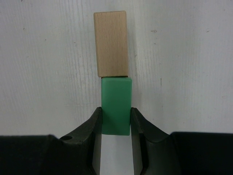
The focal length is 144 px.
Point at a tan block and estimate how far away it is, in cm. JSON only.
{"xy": [111, 43], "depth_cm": 13.1}
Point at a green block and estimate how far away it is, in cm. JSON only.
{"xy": [116, 98], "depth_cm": 13.9}
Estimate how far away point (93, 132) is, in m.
0.082
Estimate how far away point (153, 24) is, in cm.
16.7
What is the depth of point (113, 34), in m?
0.130
